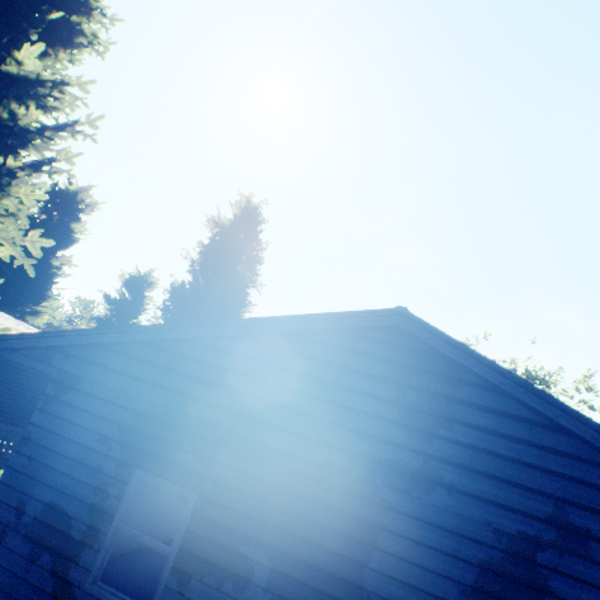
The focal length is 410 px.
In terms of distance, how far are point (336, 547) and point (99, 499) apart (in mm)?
3398

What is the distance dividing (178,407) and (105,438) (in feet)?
3.96

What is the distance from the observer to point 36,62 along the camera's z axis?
780 centimetres

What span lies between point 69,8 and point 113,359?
8059 mm

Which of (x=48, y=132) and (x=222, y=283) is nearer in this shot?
(x=48, y=132)

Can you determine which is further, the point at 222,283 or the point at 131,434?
the point at 222,283

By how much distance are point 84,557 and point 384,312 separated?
534 cm

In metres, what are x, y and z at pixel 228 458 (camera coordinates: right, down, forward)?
(-1.02, 2.26, 5.63)

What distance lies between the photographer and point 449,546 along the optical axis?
4.97 meters

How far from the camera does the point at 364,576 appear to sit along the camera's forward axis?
16.1 feet

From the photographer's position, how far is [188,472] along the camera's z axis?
5602 millimetres

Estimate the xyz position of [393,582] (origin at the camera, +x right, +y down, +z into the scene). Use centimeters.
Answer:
(110, 339, 486)

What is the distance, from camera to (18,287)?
3113 centimetres

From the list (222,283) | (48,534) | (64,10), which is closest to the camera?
(48,534)

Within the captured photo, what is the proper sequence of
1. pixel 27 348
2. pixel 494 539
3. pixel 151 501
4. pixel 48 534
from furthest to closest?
pixel 151 501, pixel 27 348, pixel 48 534, pixel 494 539

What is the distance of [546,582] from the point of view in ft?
15.6

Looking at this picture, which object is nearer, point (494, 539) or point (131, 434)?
point (494, 539)

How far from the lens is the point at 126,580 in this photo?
26.8ft

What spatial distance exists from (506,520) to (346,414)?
7.26 ft

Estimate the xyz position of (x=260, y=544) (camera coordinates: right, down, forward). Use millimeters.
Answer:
(-523, 3186, 5145)

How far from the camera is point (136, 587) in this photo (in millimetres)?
8002

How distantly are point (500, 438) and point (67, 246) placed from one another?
124ft

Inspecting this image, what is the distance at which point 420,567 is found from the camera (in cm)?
490
